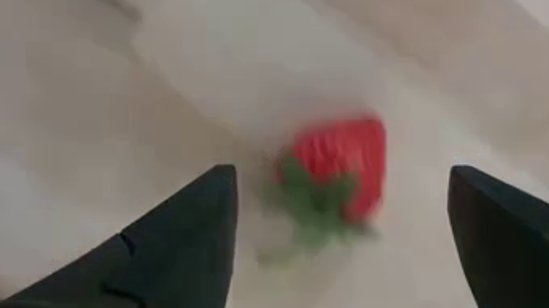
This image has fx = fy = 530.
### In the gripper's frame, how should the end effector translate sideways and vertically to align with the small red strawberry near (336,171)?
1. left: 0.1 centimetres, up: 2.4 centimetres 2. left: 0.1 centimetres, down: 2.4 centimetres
2

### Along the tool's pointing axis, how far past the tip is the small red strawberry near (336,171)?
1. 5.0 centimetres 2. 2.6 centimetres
1

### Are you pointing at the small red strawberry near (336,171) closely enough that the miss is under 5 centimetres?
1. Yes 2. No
1

